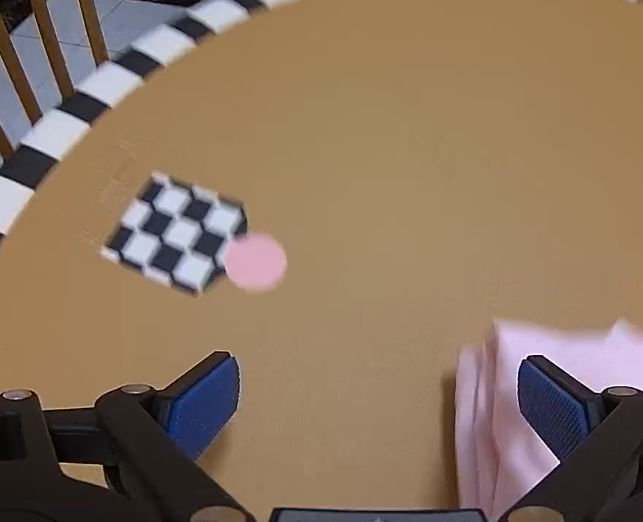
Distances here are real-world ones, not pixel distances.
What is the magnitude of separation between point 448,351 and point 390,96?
15.8 cm

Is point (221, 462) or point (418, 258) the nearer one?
point (221, 462)

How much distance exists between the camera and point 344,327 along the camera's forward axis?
228 millimetres

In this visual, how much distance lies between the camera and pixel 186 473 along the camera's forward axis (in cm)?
7.4

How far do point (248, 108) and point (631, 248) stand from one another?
0.744 feet

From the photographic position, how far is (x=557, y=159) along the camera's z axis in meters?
0.30

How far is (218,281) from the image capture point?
0.769 ft

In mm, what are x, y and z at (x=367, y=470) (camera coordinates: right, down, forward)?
(16, 80, 197)

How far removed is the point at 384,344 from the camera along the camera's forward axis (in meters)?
0.23

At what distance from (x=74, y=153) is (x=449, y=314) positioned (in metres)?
0.21

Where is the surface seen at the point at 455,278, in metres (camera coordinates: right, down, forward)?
(0.061, 0.008, 0.245)

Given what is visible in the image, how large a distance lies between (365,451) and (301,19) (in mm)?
277

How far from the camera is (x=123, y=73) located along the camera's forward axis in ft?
0.98

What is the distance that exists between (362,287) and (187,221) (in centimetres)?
8.6

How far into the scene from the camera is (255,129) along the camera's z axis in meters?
0.28

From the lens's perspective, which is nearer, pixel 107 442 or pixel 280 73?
pixel 107 442

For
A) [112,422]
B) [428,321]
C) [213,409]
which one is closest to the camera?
[112,422]

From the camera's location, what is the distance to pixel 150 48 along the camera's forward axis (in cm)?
31.5

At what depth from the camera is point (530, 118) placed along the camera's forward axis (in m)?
0.31

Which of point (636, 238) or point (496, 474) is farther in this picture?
point (636, 238)

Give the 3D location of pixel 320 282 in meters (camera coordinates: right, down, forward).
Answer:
(0.000, 0.009, 0.238)

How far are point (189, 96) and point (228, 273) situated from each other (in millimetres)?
118

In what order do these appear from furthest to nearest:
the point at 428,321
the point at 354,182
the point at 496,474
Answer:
the point at 354,182 → the point at 428,321 → the point at 496,474
